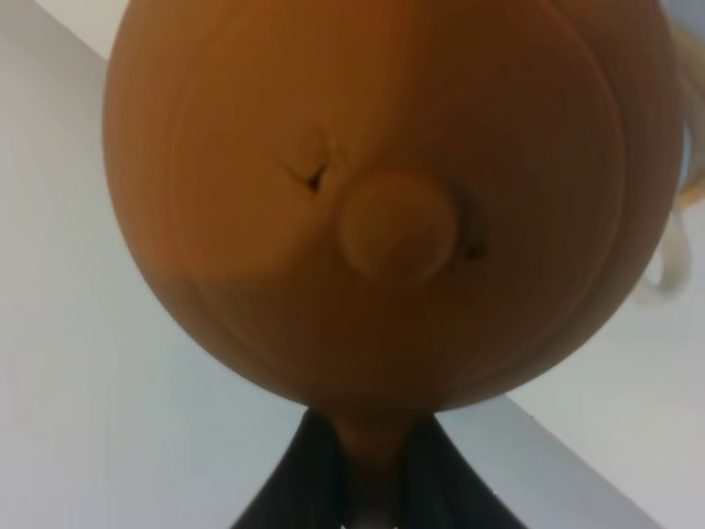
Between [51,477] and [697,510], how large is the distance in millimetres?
328

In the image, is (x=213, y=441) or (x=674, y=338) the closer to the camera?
(x=674, y=338)

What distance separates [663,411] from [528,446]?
7.6 cm

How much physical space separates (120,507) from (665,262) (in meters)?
0.290

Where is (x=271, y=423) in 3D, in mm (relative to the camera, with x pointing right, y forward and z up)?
(-40, 340, -82)

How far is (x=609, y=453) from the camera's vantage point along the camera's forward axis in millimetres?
337

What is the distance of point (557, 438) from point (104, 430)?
0.233 meters

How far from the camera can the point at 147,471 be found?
0.348 metres

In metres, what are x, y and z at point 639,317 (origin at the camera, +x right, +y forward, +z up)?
(0.109, 0.255, -0.021)

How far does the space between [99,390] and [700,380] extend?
27.3cm

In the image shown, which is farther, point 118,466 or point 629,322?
point 118,466

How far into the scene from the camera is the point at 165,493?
35.0 cm

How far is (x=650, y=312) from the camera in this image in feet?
0.818

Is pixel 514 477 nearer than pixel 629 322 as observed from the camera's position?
No

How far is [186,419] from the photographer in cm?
33.7

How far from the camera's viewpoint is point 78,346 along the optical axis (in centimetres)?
33.5

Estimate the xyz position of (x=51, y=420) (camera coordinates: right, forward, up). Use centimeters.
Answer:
(-15.3, 34.5, -8.1)

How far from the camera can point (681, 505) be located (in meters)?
0.339

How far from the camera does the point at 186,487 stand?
1.143 ft

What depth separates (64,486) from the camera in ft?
1.156

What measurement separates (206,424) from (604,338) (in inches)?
7.60
